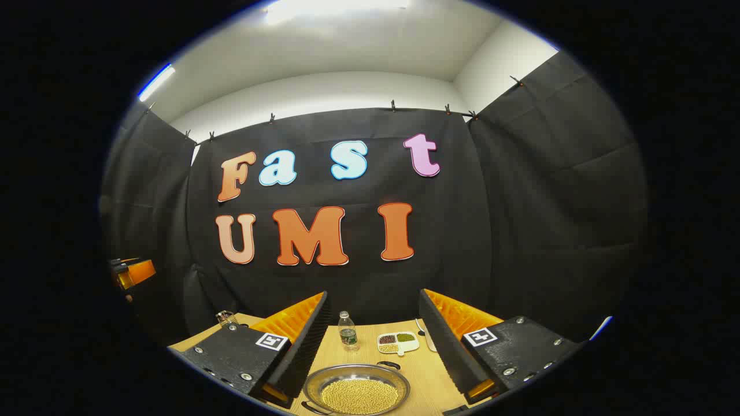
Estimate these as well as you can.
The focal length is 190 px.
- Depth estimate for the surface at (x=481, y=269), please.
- The camera is 0.796m from the surface at (x=481, y=269).
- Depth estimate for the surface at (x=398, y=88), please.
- The camera is 1.595m from the surface at (x=398, y=88).
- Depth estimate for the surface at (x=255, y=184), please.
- The camera is 0.808m from the surface at (x=255, y=184).
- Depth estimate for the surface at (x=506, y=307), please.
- The camera is 0.622m from the surface at (x=506, y=307).
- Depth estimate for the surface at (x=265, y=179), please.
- The camera is 0.831m from the surface at (x=265, y=179).
